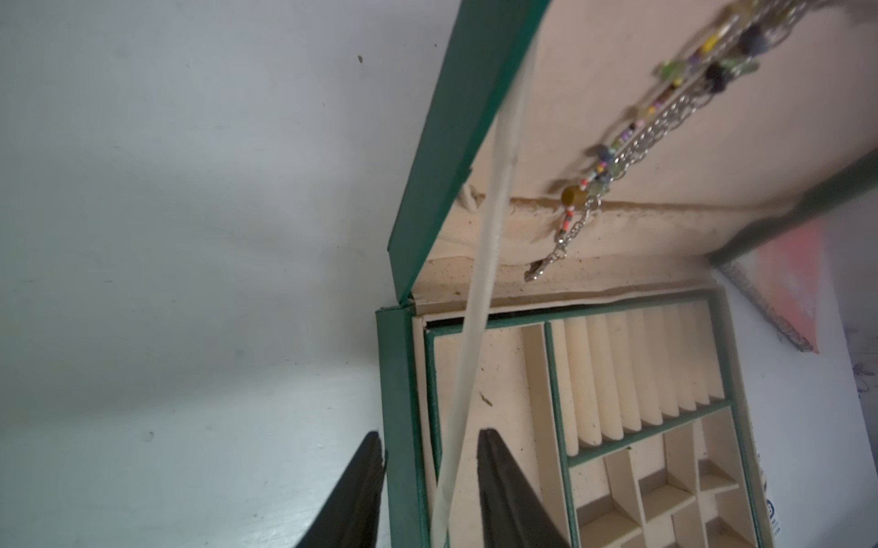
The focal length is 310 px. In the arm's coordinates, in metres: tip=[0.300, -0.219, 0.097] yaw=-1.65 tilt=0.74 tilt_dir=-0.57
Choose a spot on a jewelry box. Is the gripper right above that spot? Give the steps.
Jewelry box: pixel (398, 402)
Spot straight below the gripper: (399, 414)
Gap right in the picture ≈ 0.004 m
Gap up in the picture ≈ 0.000 m
Picture right, in the arm's axes = (cos(yaw), sin(yaw)) = (cos(-1.65), sin(-1.65)) = (-0.079, -0.997)
Picture up, in the arm's axes = (-sin(yaw), cos(yaw)) = (0.997, -0.079)
Move = gap right × picture right + gap up × picture up = 0.004 × (-0.079, -0.997) + 0.000 × (0.997, -0.079) = (0.000, -0.004) m
Goal = tip + move = (0.300, -0.219) + (0.000, -0.004) = (0.300, -0.223) m
Length of the move = √(0.000² + (-0.004)²) = 0.004 m
Lined up (within 0.02 m)? 0.004 < 0.02, so yes
